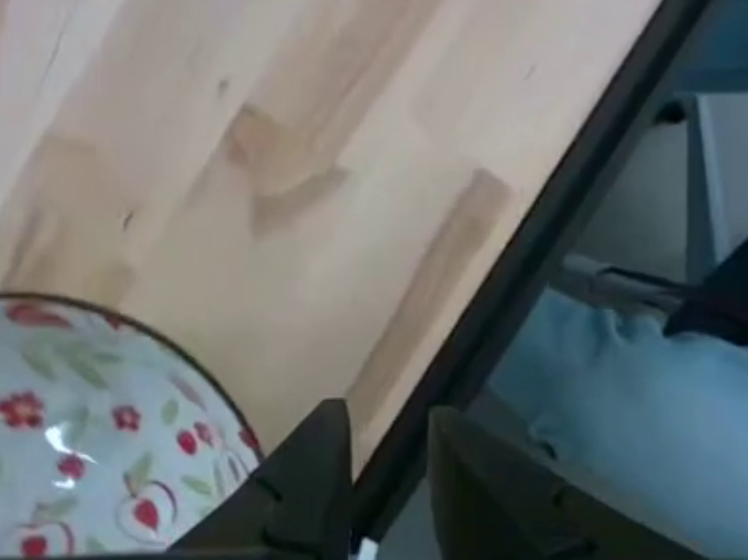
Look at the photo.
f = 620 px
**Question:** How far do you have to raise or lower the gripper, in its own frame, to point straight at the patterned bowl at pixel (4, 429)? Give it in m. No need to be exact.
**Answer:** 0.04 m down

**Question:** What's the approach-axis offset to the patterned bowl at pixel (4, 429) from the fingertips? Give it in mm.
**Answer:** 71 mm

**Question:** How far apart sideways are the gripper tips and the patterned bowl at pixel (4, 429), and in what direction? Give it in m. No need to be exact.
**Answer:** 0.11 m left

